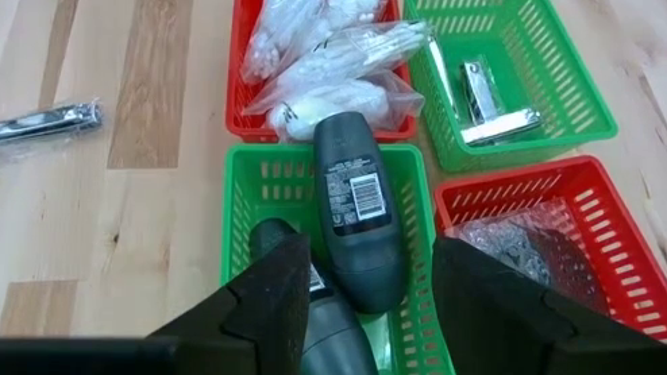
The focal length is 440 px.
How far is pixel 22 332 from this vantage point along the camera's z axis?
24.4 cm

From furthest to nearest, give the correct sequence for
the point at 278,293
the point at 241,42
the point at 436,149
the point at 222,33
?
the point at 222,33
the point at 436,149
the point at 241,42
the point at 278,293

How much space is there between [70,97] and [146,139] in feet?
0.22

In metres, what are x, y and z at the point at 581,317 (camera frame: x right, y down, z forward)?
(0.037, 0.019, 0.066)

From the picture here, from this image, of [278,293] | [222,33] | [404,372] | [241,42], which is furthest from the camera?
[222,33]

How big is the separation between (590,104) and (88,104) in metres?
0.34

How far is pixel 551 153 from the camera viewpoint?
292 millimetres

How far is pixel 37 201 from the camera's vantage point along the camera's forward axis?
0.904 ft

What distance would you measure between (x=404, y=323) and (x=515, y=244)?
79mm

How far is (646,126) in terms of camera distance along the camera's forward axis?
0.36 meters

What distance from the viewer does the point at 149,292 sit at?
0.26 m

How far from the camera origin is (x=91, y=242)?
26.9 centimetres

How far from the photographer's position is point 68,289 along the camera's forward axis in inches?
10.09

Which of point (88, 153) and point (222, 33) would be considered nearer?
point (88, 153)

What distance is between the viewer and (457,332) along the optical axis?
0.09 m

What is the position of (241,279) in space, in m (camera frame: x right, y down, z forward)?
(-0.017, 0.016, 0.078)

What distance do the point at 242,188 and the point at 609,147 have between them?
0.29 metres

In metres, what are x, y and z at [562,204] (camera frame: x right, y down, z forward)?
(0.151, 0.011, 0.289)

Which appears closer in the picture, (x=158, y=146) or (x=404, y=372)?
(x=404, y=372)

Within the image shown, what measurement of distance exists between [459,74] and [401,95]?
4.84 inches

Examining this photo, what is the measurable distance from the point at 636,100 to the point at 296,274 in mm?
405

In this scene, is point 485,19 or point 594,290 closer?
point 594,290

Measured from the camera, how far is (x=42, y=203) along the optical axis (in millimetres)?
275
